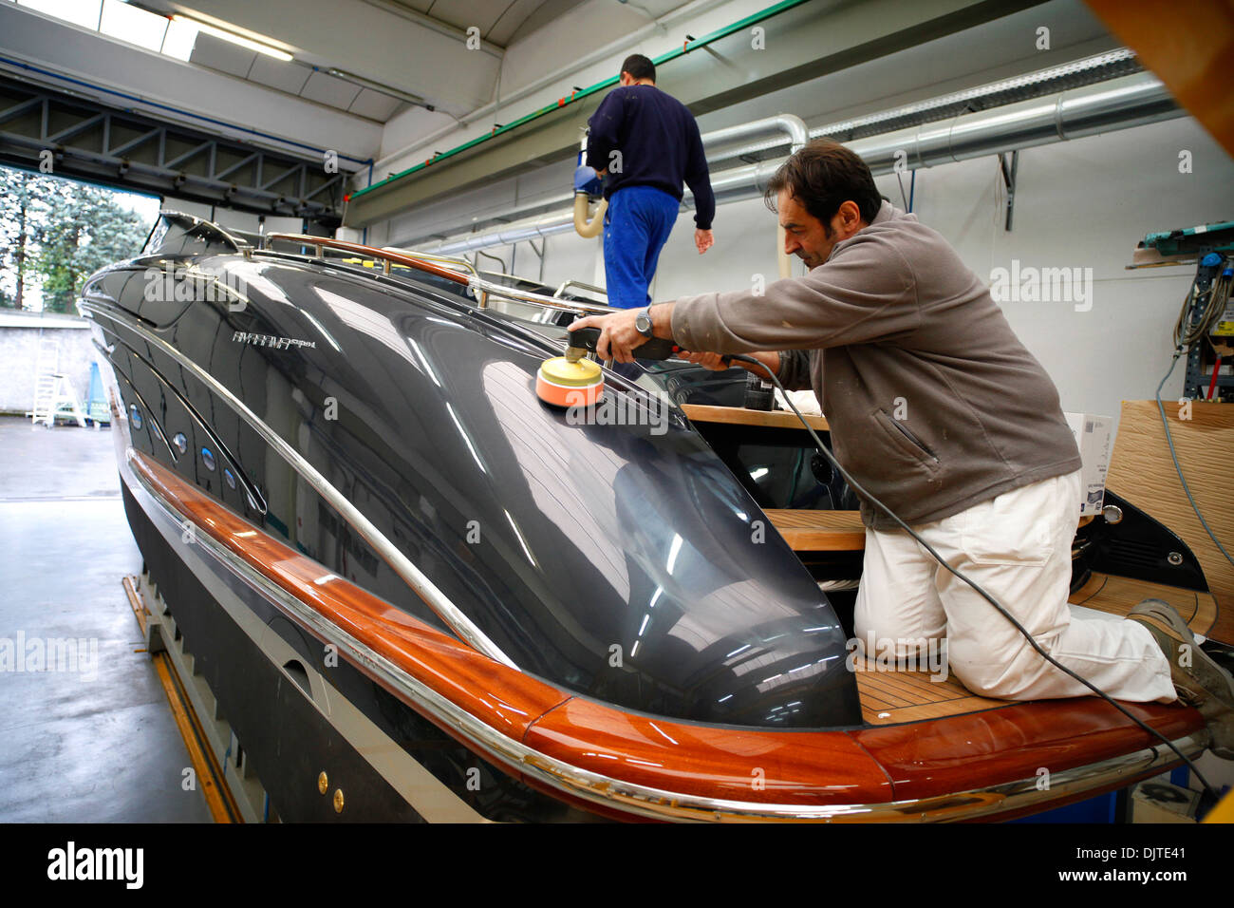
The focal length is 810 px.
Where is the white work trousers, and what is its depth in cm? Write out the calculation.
Pixel: (1023, 588)
Endpoints: (865, 543), (1168, 670)
Apparent size = √((1168 - 865)² + (670 - 543)²) = 329 px
Actual size ≈ 64.2 cm
Depth = focal length · actual size / apparent size = 810 · 64.2 / 329 = 158.1 cm
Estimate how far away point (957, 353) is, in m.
1.62
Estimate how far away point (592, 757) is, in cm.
113.7
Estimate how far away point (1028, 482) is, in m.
1.59
